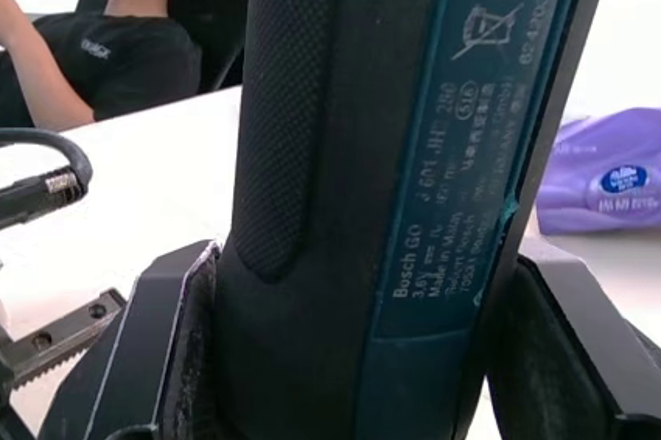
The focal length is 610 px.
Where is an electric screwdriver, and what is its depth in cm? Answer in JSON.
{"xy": [417, 34], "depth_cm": 5.5}
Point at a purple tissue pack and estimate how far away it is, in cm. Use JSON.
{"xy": [638, 167], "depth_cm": 30.7}
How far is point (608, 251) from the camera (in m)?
0.318
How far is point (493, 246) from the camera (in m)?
0.065
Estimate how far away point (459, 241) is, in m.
0.063
